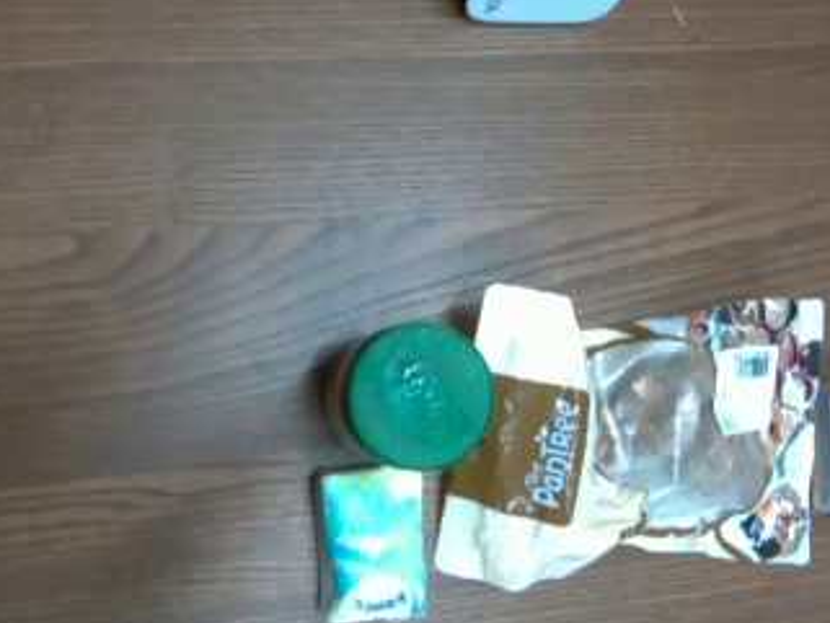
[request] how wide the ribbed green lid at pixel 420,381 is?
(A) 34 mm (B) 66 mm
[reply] (B)
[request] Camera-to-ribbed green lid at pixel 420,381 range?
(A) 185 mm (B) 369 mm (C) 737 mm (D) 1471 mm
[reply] (B)
